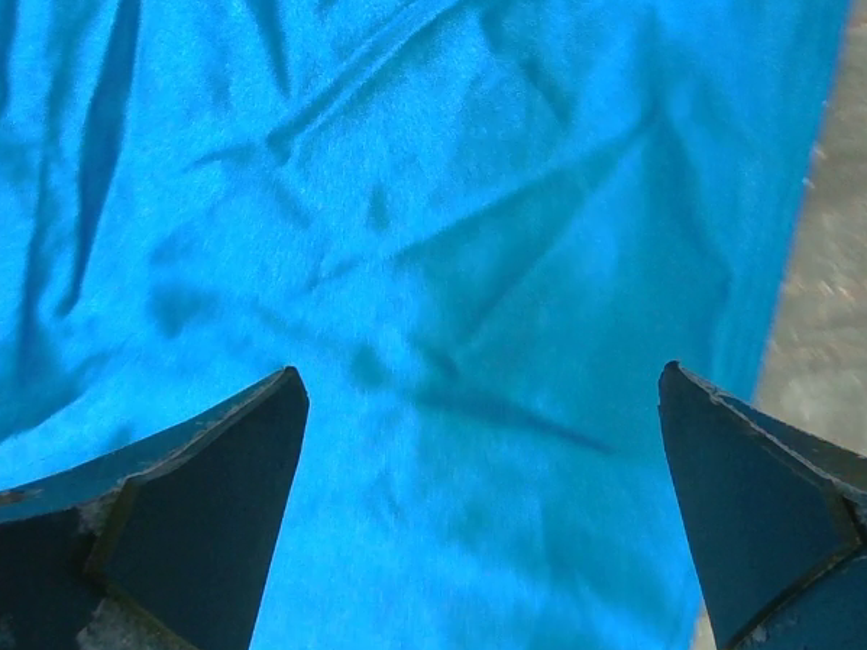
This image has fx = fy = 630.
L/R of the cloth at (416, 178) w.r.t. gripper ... Left
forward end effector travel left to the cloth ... 77 millimetres
